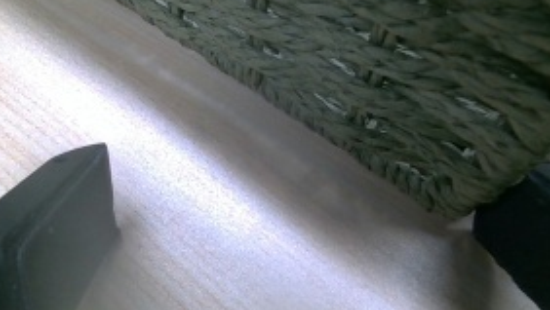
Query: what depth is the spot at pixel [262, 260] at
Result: Close to 4.2 in.
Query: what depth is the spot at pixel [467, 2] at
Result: Close to 2.5 in.
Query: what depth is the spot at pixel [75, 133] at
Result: Close to 4.7 in.
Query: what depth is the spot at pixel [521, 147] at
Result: Close to 2.7 in.
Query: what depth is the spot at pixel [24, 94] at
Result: Close to 5.0 in.
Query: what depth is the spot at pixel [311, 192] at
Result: Close to 4.5 in.
